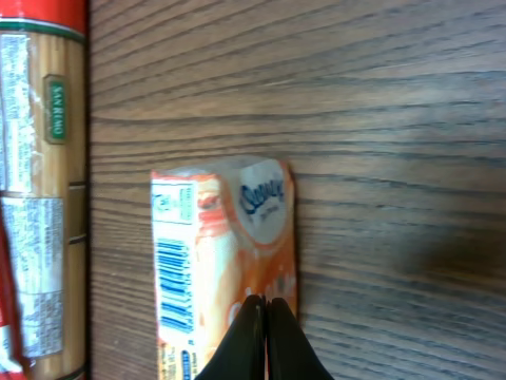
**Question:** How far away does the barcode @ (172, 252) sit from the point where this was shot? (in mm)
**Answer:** About 94 millimeters

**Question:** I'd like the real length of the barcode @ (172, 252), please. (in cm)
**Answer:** About 2.5 centimeters

